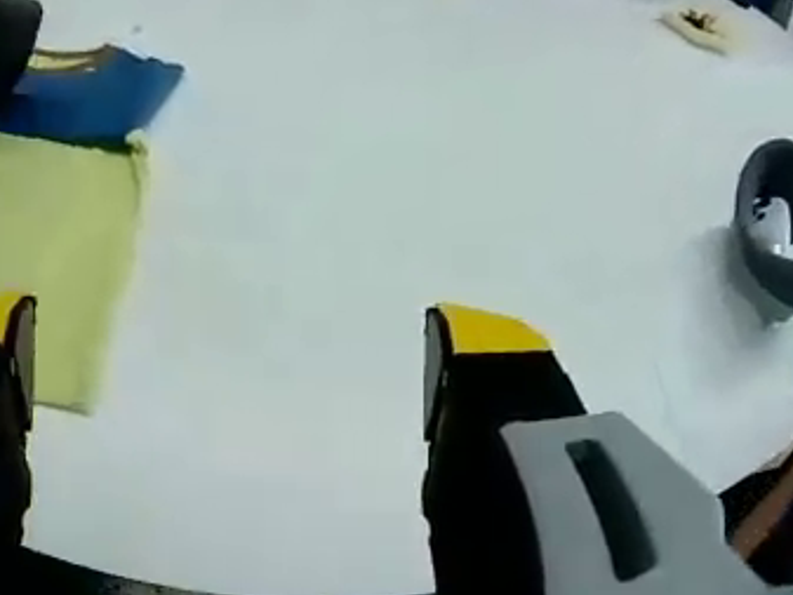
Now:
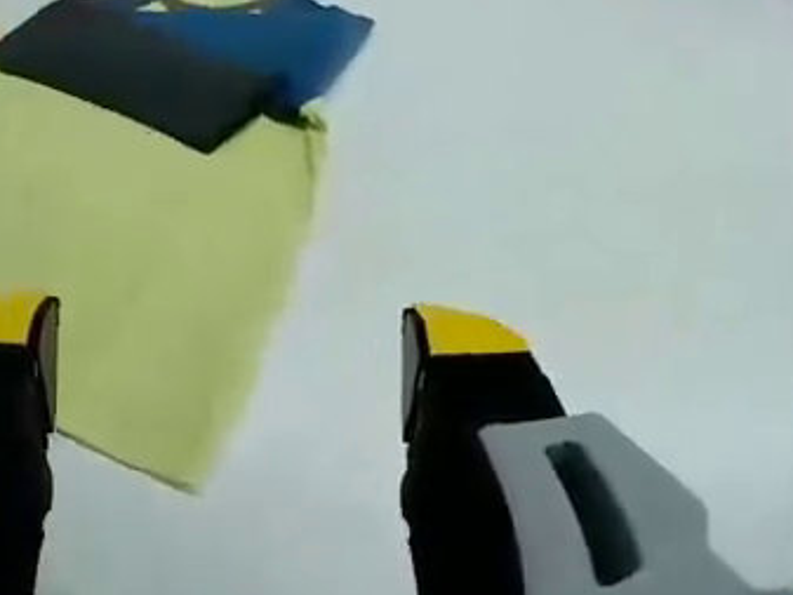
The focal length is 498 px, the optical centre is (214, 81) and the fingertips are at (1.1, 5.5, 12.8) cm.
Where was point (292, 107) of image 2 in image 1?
[120, 137]
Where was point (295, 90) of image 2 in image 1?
[121, 125]
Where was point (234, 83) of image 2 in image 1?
[74, 122]
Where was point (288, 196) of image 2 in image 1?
[121, 202]
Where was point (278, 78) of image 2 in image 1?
[108, 118]
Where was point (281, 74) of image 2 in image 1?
[109, 114]
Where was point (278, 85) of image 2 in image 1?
[108, 123]
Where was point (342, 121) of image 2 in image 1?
[159, 146]
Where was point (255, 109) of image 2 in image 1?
[90, 141]
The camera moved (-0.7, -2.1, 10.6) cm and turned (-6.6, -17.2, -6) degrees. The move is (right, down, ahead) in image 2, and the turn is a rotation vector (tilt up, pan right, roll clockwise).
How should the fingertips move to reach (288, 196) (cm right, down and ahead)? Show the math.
Same point in image 1: (121, 202)
Lens distortion: small
Corrected for the turn = (121, 202) rotated by (6.6, 17.2, 6) degrees = (263, 139)
Parallax in y = 139 − 196 = -57 px
Pixels from centre = 139 − 81 = 58 px
Depth = (focal length × move down − pixels from centre × move ahead) / parallax = (498 × (-2.1) − 58 × 10.6) / (-57) = (-1045.8 − 614.8) / (-57) = -1660.6 / (-57) = 29.1 cm
Right of the camera ≈ 4.4 cm
Down from the camera ≈ 6.9 cm
Offset = (right, down, depth) − fingertips = (4.4, 6.9, 29.1) − (1.1, 5.5, 12.8) = (3.3, 1.4, 16.3) cm
If I closed now, would that point be between the fingertips? no
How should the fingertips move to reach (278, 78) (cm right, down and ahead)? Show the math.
Same point in image 1: (108, 118)
Lens distortion: small
Corrected for the turn = (108, 118) rotated by (6.6, 17.2, 6) degrees = (259, 57)
Parallax in y = 57 − 78 = -21 px
Pixels from centre = 57 − 81 = -24 px
Depth = (focal length × move down − pixels from centre × move ahead) / parallax = (498 × (-2.1) − (-24) × 10.6) / (-21) = (-1045.8 − (-254.4)) / (-21) = -791.4 / (-21) = 37.7 cm
Right of the camera = (x − centre x) × depth / focal length = (278 − 214) × 37.7 / 498 = 4.8 cm
Down from the camera = (y − centre y) × depth / focal length = (78 − 81) × 37.7 / 498 = -0.2 cm
Offset = (right, down, depth) − fingertips = (4.8, -0.2, 37.7) − (1.1, 5.5, 12.8) = (3.7, -5.7, 24.9) cm
If I closed now, would that point be between the fingertips? no
